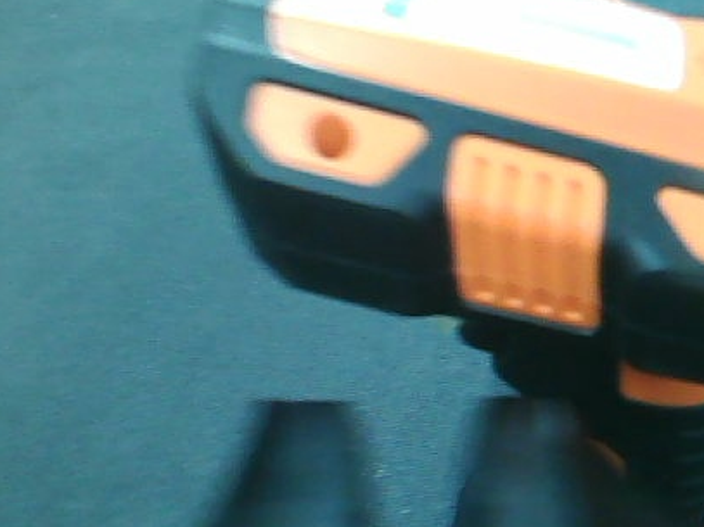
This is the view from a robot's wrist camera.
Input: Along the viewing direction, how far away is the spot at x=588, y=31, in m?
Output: It's 0.13 meters away.
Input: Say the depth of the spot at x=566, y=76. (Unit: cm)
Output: The camera is 12 centimeters from the spot at x=566, y=76.
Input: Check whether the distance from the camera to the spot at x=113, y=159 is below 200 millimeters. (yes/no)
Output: No
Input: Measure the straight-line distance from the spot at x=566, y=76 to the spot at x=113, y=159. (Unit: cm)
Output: roughly 36 centimeters
